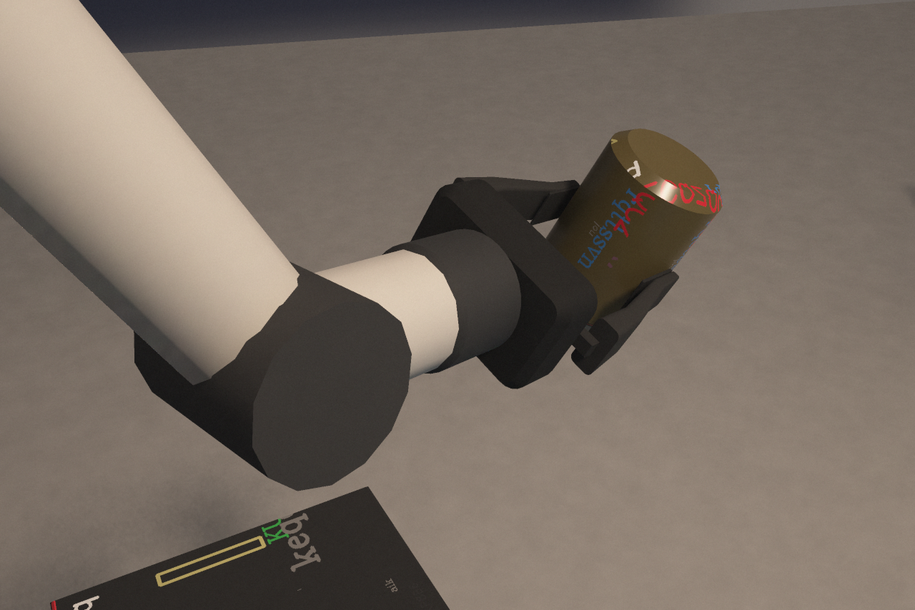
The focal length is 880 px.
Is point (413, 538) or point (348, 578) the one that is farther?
point (413, 538)

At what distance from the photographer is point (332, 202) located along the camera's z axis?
8.169 feet

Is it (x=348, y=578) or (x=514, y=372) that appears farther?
(x=514, y=372)

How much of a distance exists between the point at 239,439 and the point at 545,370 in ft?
0.527

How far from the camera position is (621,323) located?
391 mm

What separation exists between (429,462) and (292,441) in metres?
1.231

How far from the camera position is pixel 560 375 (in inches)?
66.64

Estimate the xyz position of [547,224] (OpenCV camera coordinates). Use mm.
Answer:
(233, -209, 2298)

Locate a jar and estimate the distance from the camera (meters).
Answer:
(635, 214), 0.428 meters

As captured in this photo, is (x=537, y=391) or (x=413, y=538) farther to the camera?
(x=537, y=391)

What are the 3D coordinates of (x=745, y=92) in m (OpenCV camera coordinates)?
(1.055, -0.778, 3.237)

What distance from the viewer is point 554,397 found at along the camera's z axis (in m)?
1.630

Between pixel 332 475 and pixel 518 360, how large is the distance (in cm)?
11.4

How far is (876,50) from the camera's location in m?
3.676

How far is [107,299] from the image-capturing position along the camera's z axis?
0.249 meters

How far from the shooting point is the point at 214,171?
10.14 inches

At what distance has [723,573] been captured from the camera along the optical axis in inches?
49.01

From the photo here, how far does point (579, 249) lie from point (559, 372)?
1266mm
